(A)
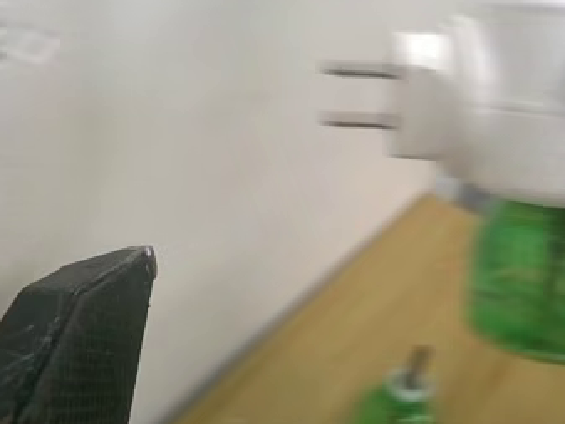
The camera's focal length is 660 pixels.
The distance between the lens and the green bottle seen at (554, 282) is 6.2 inches.
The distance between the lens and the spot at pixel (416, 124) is 5.8 inches.
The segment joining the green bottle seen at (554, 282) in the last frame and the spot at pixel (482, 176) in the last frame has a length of 1.4 inches.
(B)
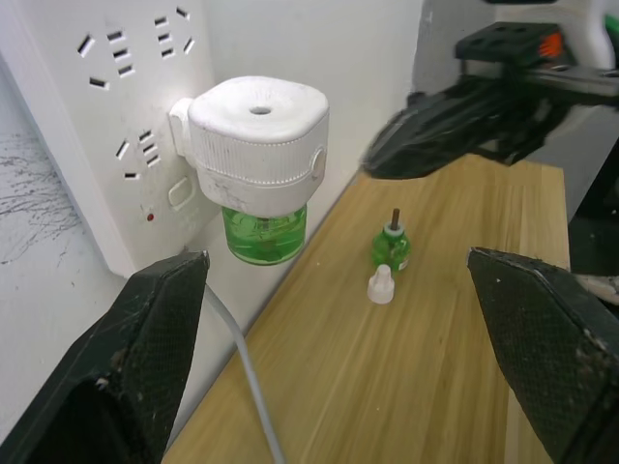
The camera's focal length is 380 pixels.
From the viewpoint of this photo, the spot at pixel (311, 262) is 17.6 inches away.
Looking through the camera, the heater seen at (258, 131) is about 5.9 inches away.
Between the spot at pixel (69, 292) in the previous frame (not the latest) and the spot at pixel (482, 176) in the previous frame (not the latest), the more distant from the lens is the spot at pixel (482, 176) in the previous frame (not the latest).
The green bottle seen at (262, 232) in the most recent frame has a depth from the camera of 7.5 inches.
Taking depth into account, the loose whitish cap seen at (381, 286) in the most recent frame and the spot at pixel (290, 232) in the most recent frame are 8.4 inches apart.
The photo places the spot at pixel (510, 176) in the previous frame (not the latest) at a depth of 5.4 inches.
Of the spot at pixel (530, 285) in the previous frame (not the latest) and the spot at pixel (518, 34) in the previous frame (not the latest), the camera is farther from the spot at pixel (530, 285) in the previous frame (not the latest).
